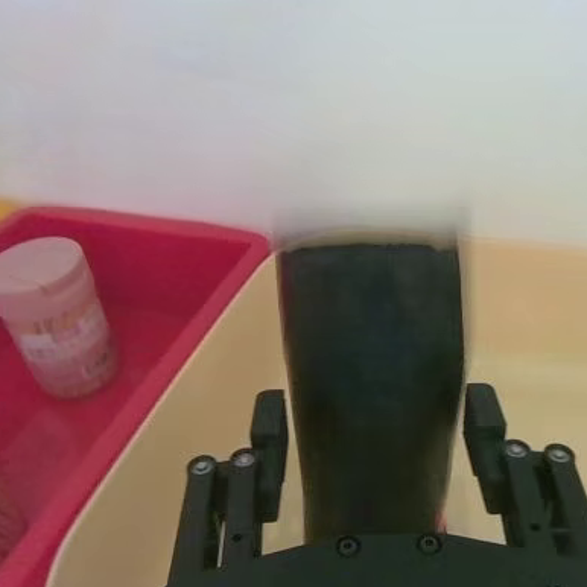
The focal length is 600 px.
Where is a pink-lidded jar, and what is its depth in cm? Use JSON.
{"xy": [40, 286], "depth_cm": 29.6}
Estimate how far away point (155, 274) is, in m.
0.379
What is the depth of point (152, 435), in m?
0.228
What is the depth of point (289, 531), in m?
0.273
